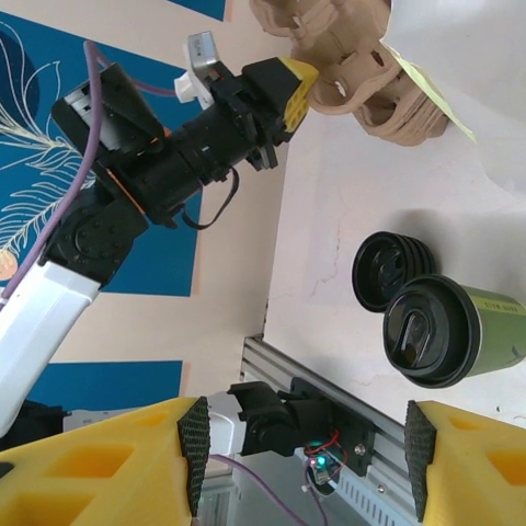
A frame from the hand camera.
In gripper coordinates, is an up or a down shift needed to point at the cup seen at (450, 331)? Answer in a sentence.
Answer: To aim directly at the cup seen at (450, 331), the end effector must shift, in its own frame, down.
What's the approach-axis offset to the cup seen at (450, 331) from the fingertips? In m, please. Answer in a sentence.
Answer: In the gripper's forward direction, the gap from the tips to the cup seen at (450, 331) measures 0.184 metres.
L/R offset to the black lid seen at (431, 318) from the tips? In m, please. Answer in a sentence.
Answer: Taken left-right from the claw, the black lid seen at (431, 318) is located 0.094 metres to the right.
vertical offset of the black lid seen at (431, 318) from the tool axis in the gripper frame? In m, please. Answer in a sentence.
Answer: The up/down offset of the black lid seen at (431, 318) from the tool axis, in the end effector's frame, is 0.110 metres down.
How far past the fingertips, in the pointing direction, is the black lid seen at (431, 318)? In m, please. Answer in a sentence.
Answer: For the fingertips to be even with the black lid seen at (431, 318), the arm must advance 0.202 metres.
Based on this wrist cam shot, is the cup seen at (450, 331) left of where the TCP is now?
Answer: Nope.
